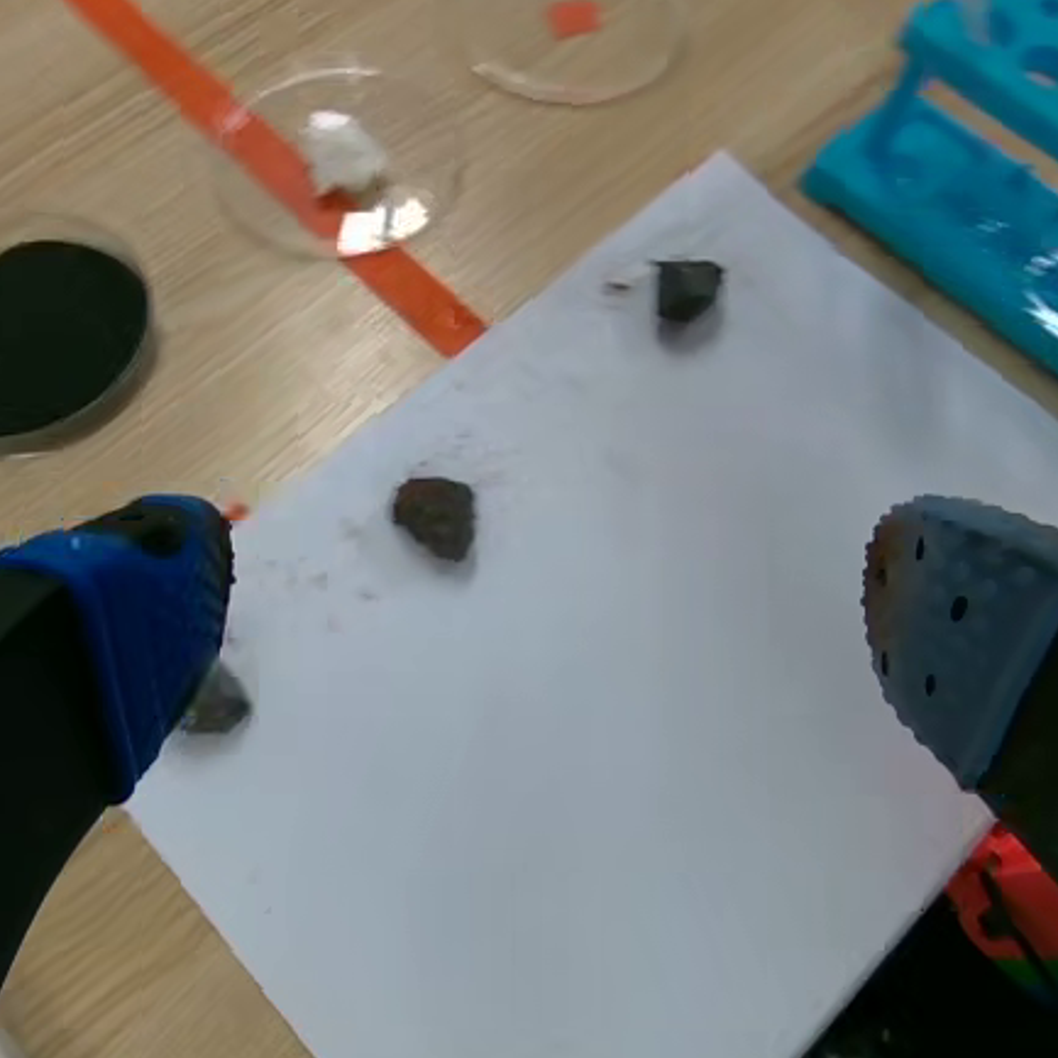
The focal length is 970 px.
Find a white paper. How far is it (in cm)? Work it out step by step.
Location: (700, 739)
Opposite edges: (323, 461), (912, 922)
Size in pixels = sqrt((912 - 323)**2 + (922 - 461)**2) = 748 px
Actual size ~ 21.3 cm
Depth = focal length * actual size / size in pixels = 970 * 21.3 / 748 = 27.6 cm
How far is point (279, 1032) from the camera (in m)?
0.242
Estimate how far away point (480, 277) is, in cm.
33.4
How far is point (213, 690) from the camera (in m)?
0.261
